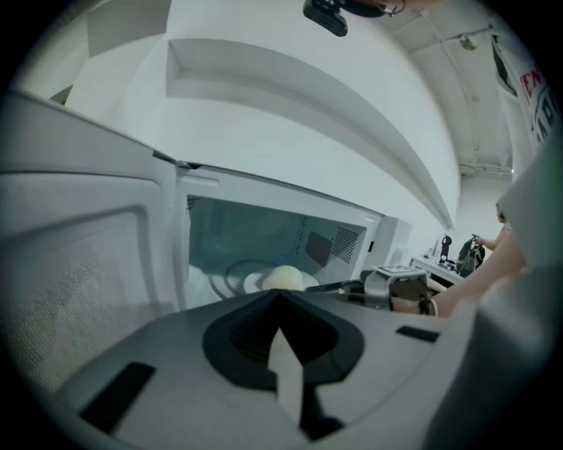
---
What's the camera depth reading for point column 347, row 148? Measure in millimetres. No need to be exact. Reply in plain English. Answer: It's about 550 millimeters away.
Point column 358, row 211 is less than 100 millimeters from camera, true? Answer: no
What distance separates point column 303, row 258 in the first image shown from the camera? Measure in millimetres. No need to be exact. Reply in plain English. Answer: About 399 millimeters.
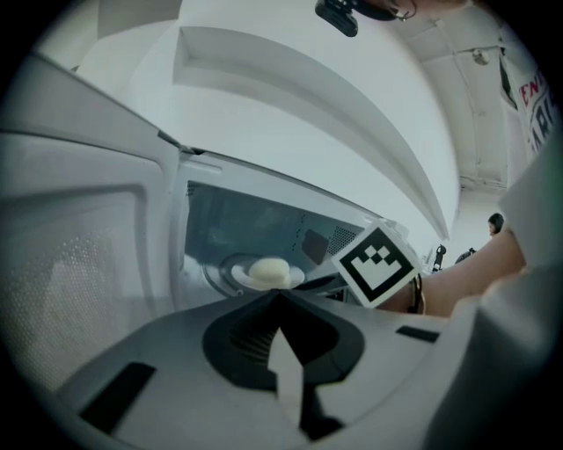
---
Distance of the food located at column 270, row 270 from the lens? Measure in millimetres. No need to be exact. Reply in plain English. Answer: Looks like 251 millimeters.
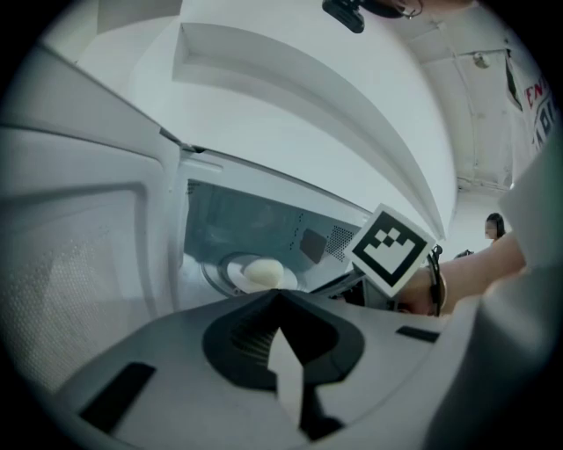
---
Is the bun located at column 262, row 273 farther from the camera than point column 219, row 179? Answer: yes
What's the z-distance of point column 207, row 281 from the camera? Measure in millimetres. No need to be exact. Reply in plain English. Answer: That's 218 millimeters.
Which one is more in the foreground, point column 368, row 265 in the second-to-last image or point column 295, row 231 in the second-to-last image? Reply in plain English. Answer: Point column 368, row 265 in the second-to-last image is closer to the camera.
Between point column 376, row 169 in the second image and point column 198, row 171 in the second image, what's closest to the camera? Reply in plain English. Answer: Going with point column 198, row 171 in the second image.
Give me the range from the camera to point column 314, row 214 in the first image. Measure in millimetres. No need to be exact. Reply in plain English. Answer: Around 173 millimeters.
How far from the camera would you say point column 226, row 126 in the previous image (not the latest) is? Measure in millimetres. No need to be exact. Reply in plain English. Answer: About 371 millimeters from the camera.
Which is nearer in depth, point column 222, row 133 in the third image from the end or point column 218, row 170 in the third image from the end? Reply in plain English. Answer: Point column 218, row 170 in the third image from the end, I think.
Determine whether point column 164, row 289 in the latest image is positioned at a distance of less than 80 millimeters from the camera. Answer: no
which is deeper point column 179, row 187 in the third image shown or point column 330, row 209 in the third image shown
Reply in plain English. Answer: Point column 330, row 209 in the third image shown is the farther one.
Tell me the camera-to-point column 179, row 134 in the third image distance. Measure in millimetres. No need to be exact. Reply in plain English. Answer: I'd say 322 millimeters.
